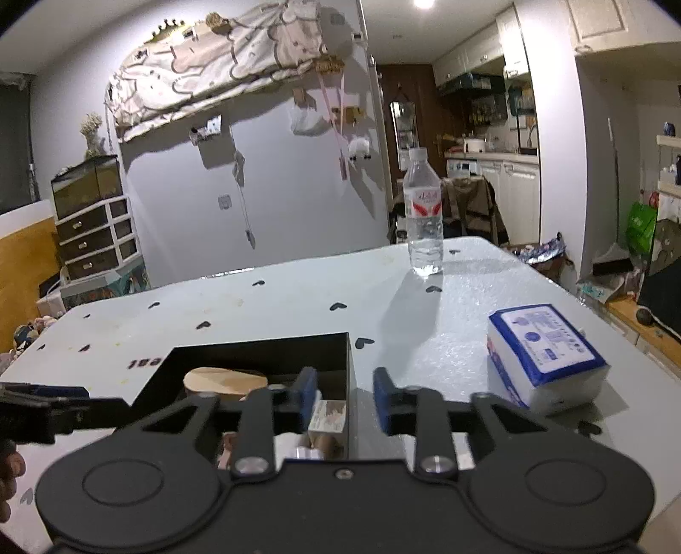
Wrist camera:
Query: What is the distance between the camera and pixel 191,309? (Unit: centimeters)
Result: 55.7 cm
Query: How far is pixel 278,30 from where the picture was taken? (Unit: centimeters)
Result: 87.4 cm
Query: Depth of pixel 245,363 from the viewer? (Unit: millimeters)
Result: 304 mm
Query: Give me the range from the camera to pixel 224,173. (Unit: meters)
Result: 1.124 m
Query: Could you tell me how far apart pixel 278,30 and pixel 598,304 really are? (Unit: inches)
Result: 71.7 in
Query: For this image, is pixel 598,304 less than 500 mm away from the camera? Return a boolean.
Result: False
